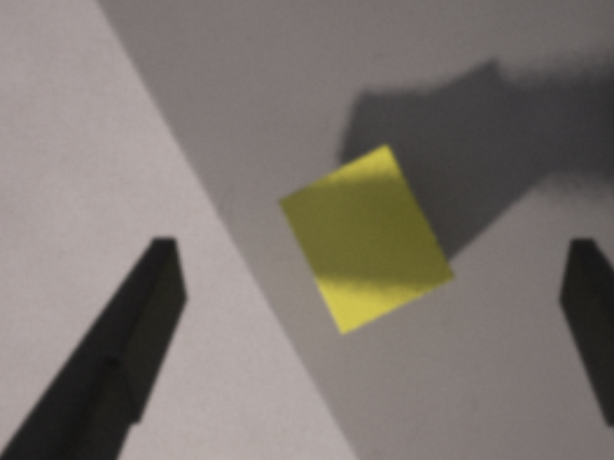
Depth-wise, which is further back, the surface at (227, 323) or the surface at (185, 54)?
The surface at (227, 323).

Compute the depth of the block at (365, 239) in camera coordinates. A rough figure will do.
Roughly 15 centimetres.

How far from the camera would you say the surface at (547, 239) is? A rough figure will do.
Roughly 19 centimetres.

